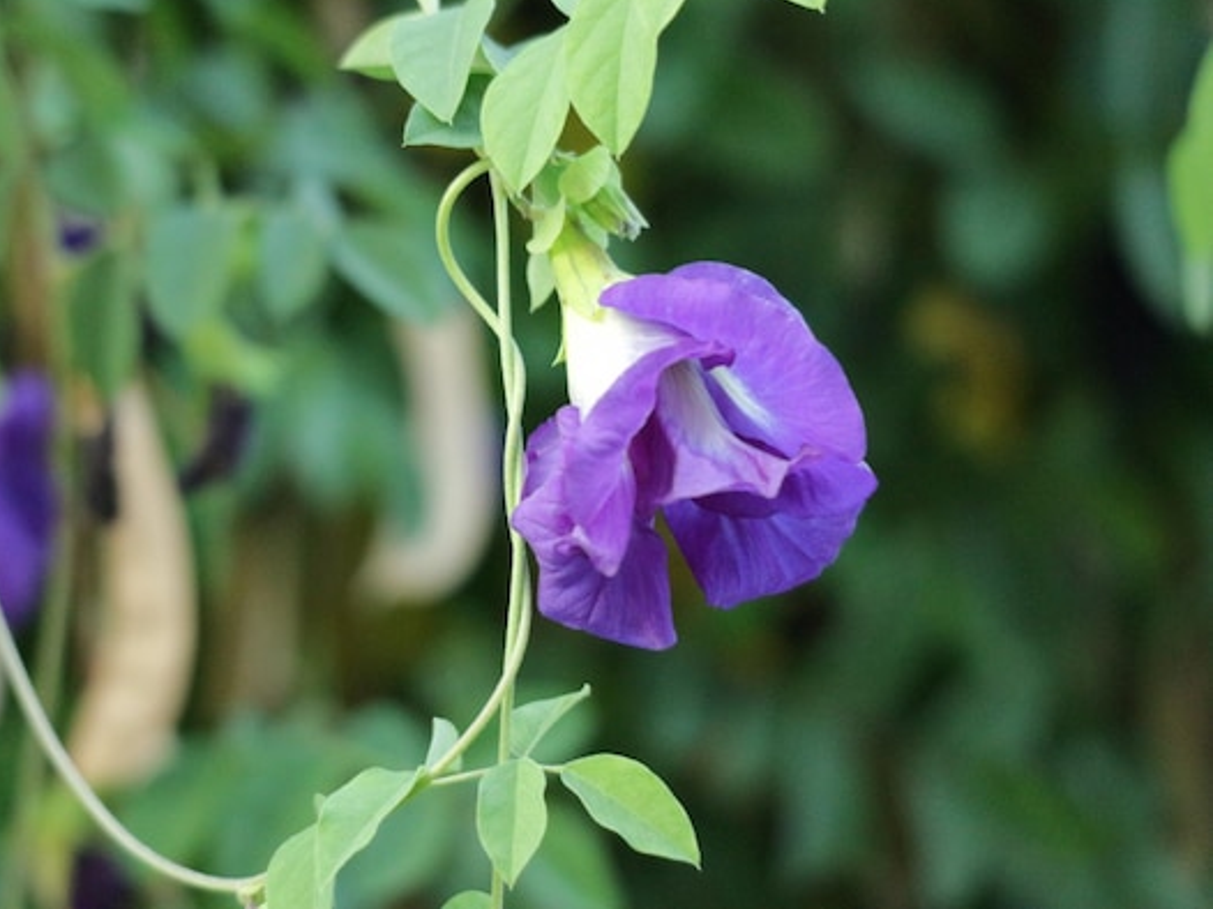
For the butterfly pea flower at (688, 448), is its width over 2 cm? Yes
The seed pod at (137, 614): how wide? 1.9 cm
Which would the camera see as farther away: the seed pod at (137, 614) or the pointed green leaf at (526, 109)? The seed pod
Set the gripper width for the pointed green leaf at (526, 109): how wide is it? 1.0 cm
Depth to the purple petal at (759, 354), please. 38.1 cm
